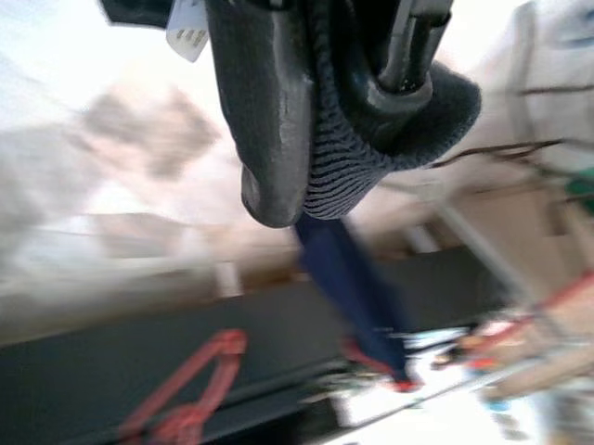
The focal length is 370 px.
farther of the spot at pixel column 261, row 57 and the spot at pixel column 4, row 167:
The spot at pixel column 4, row 167
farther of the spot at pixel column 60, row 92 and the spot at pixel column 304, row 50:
The spot at pixel column 60, row 92
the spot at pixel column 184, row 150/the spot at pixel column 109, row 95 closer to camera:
The spot at pixel column 109, row 95
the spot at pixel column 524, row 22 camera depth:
105.2 centimeters
